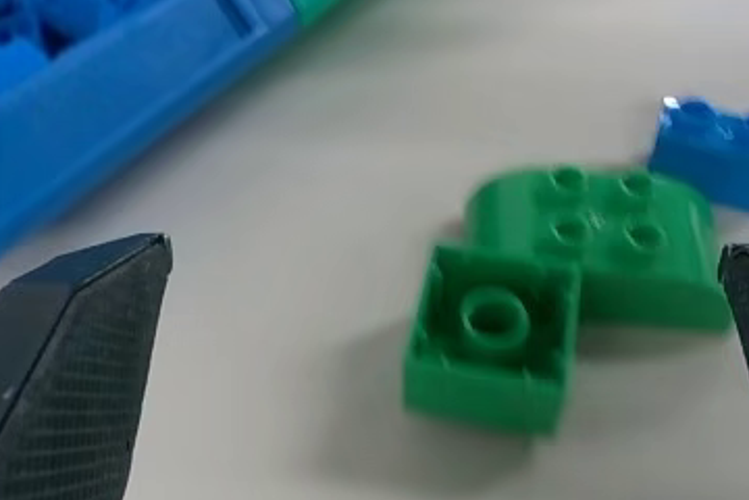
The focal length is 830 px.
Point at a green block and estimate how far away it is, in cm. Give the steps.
Location: (487, 363)
Edges: (476, 423), (510, 256)
Size in pixels = sqrt((510 - 476)**2 + (423 - 256)**2) = 170 px
Physical size ~ 3.5 cm
Distance from the camera = focal length * physical size / size in pixels = 830 * 3.5 / 170 = 17.1 cm
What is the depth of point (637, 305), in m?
0.185
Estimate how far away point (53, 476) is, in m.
0.068
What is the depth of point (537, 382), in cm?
15.8
